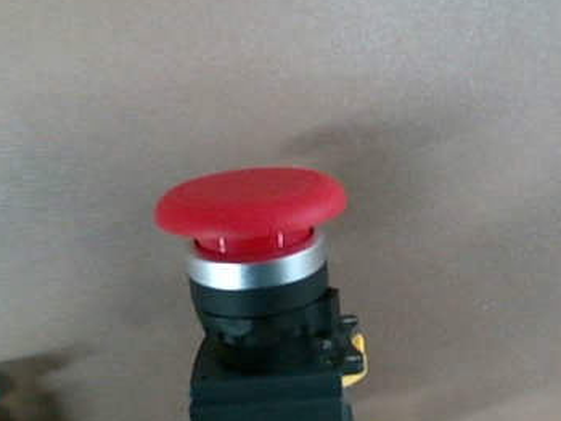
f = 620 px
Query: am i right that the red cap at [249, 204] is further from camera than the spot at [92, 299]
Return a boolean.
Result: False
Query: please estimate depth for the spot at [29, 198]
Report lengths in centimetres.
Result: 17.5 centimetres.
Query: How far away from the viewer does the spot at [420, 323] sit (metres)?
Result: 0.173 metres.
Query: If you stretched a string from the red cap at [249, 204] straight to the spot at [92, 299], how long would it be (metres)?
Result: 0.074 metres.
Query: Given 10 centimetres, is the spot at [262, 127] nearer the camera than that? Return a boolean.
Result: False
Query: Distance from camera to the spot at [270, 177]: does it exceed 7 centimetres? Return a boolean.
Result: True
